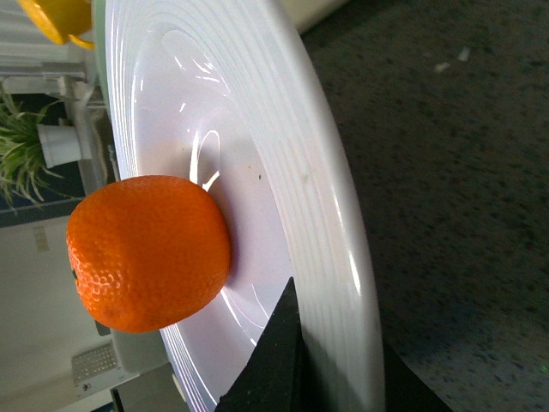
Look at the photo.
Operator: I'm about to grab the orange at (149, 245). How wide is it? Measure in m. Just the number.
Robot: 0.062
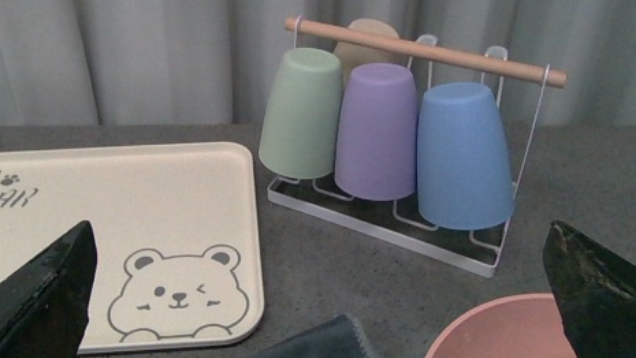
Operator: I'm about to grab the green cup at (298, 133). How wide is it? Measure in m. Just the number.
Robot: 0.066
